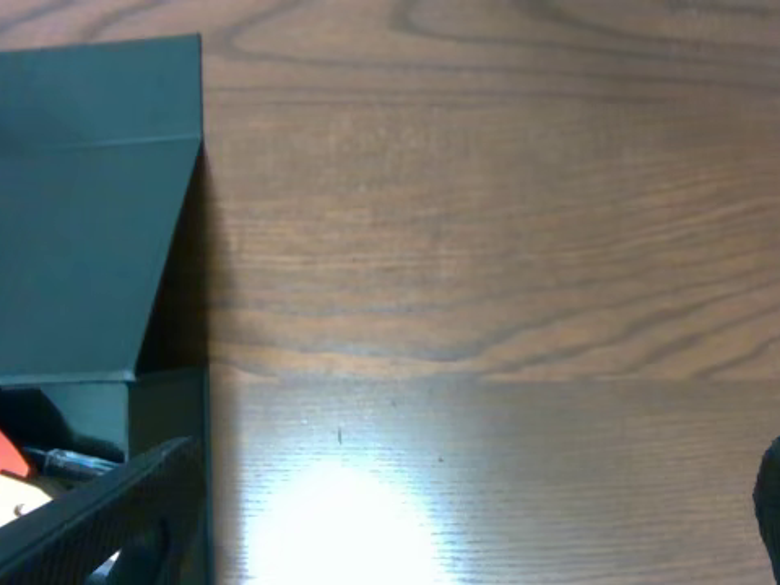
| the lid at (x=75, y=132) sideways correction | 28.3 centimetres left. |
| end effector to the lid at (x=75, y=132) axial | 32.9 centimetres. |
